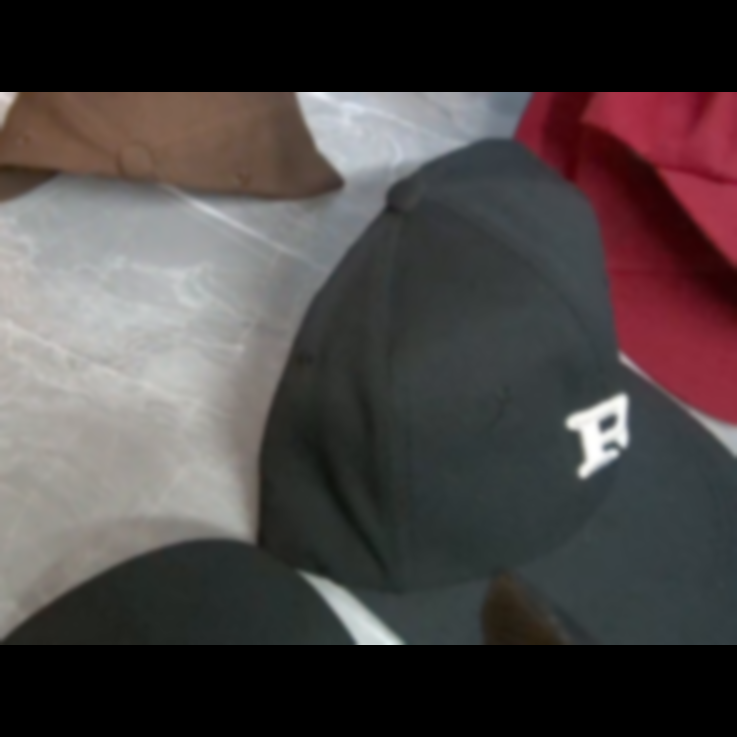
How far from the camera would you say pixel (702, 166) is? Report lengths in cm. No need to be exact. 27 centimeters.
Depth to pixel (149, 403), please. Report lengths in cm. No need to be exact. 26 centimeters.
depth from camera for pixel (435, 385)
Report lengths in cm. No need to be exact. 20 centimeters.
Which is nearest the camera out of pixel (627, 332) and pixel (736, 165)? Pixel (736, 165).
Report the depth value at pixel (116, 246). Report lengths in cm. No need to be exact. 29 centimeters.
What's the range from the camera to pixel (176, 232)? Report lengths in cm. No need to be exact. 30 centimeters.
